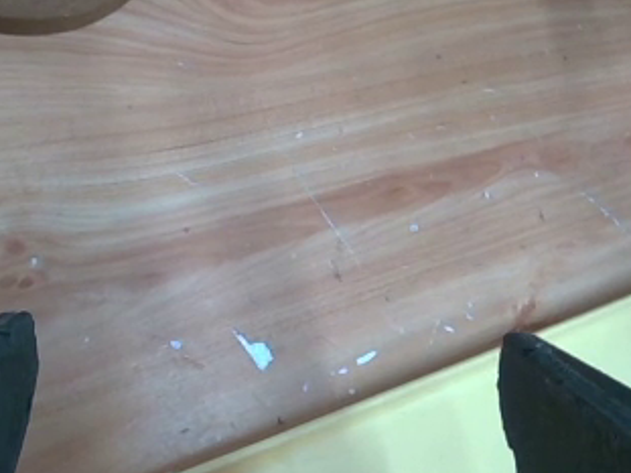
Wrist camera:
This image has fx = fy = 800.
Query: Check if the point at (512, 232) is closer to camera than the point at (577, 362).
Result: no
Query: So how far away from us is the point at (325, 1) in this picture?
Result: The point at (325, 1) appears at a camera distance of 30.6cm.
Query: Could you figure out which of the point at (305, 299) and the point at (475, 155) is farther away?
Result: In this photo, of the point at (305, 299) and the point at (475, 155), the more distant one is the point at (475, 155).
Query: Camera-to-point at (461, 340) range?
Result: The point at (461, 340) lies at roughly 30.2cm from the camera.
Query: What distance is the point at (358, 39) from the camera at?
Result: Looking through the camera, the point at (358, 39) is about 30.9cm away.
